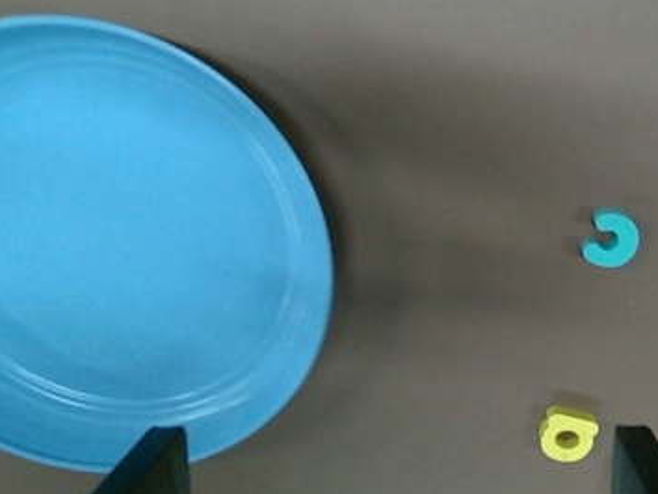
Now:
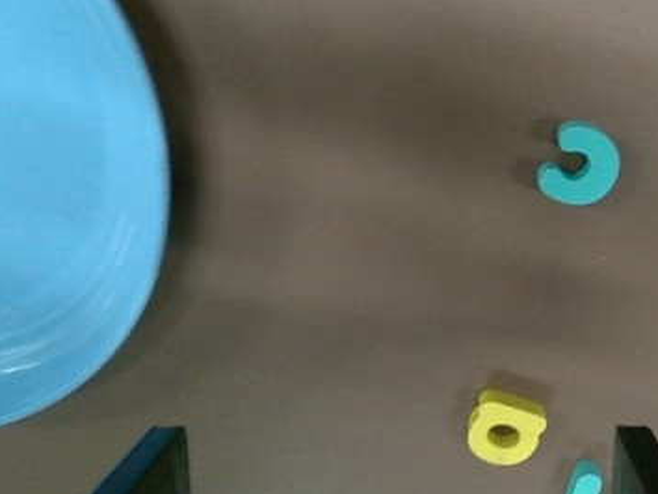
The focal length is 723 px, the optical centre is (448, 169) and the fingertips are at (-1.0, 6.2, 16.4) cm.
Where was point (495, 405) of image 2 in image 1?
[559, 416]
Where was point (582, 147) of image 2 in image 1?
[612, 227]
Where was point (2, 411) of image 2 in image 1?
[203, 447]
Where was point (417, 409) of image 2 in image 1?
[501, 424]
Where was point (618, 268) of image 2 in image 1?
[642, 308]
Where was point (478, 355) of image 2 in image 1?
[544, 379]
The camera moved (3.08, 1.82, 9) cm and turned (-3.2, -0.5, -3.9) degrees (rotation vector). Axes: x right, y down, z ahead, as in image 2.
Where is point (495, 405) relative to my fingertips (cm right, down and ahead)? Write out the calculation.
Same point in image 1: (559, 416)
Lens distortion: small
Without the rotation = (559, 416) rotated by (3.2, 0.5, 3.9) degrees = (548, 379)
Parallax in x = 548 - 495 = 53 px
Pixels from centre = 548 - 448 = 100 px
Depth = (focal length * move right - pixels from centre * move ahead) / parallax = (723 * 3.08 - 100 * 9) / 53 = (2226.84 - 900) / 53 = 1326.84 / 53 = 25.0 cm
Right of the camera = (x - centre x) * depth / focal length = (495 - 448) * 25.0 / 723 = 1.6 cm
Down from the camera = (y - centre y) * depth / focal length = (405 - 169) * 25.0 / 723 = 8.2 cm
From the fingertips = (right, down, depth) - fingertips = (1.6, 8.2, 25.0) - (-1.0, 6.2, 16.4) = (2.6, 2.0, 8.6) cm
Is that point where the fingertips would close? no
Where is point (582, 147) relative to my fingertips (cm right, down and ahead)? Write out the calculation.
Same point in image 1: (612, 227)
Lens distortion: small
Without the rotation = (612, 227) rotated by (3.2, 0.5, 3.9) degrees = (615, 198)
Parallax in y = 198 - 147 = 51 px
Pixels from centre = 198 - 169 = 29 px
Depth = (focal length * move down - pixels from centre * move ahead) / parallax = (723 * 1.82 - 29 * 9) / 51 = (1315.86 - 261) / 51 = 1054.86 / 51 = 20.7 cm
Right of the camera = (x - centre x) * depth / focal length = (582 - 448) * 20.7 / 723 = 3.8 cm
Down from the camera = (y - centre y) * depth / focal length = (147 - 169) * 20.7 / 723 = -0.6 cm
From the fingertips = (right, down, depth) - fingertips = (3.8, -0.6, 20.7) - (-1.0, 6.2, 16.4) = (4.8, -6.8, 4.3) cm
Is that point where the fingertips would close? no
